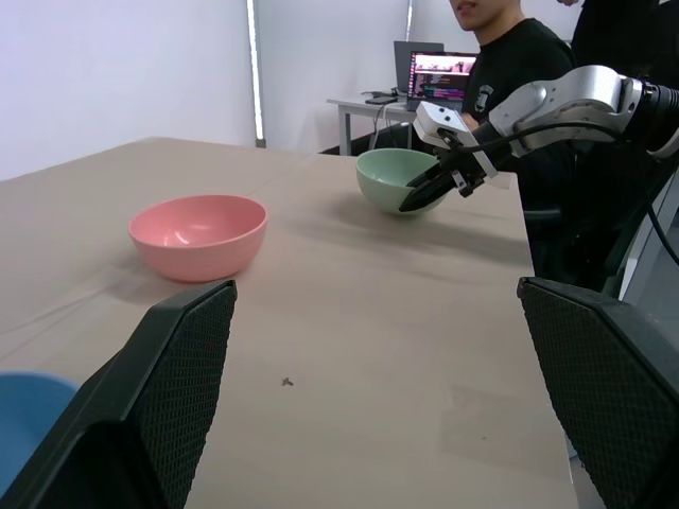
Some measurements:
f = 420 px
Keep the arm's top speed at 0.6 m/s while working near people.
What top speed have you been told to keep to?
0.6 m/s
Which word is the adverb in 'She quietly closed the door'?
Quietly
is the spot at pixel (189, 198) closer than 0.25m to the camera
No.
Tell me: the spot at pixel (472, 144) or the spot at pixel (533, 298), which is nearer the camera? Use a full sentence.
Between the spot at pixel (472, 144) and the spot at pixel (533, 298), the one that comes first in depth is the spot at pixel (533, 298).
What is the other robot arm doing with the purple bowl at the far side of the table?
That bowl is light green, not purple.
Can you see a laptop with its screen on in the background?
Yes, it's on.
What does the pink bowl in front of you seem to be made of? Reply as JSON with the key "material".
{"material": "plastic"}
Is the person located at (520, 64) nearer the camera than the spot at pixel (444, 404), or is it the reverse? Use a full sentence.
Measured from the camera, the closer of the person located at (520, 64) and the spot at pixel (444, 404) is the spot at pixel (444, 404).
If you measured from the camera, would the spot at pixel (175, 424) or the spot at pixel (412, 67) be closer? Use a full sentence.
Between the spot at pixel (175, 424) and the spot at pixel (412, 67), the one that comes first in depth is the spot at pixel (175, 424).
